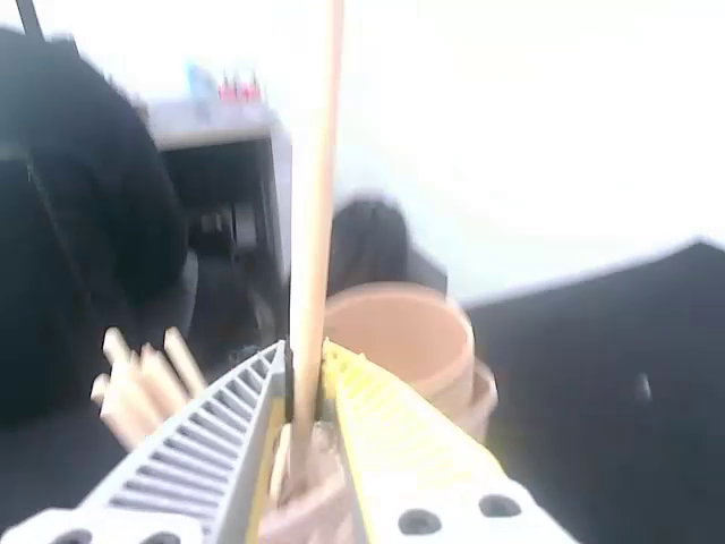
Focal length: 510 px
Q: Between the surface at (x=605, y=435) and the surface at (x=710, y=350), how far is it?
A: 0.182 meters
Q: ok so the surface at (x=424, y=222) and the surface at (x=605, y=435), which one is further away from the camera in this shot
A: the surface at (x=424, y=222)
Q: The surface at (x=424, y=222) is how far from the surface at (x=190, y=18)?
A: 1.446 meters
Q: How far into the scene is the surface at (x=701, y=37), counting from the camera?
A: 0.543 meters
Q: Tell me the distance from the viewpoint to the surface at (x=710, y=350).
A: 0.522 meters
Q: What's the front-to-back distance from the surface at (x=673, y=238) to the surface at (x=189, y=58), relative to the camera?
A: 1.411 meters
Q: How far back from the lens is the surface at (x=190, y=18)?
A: 1.968 meters
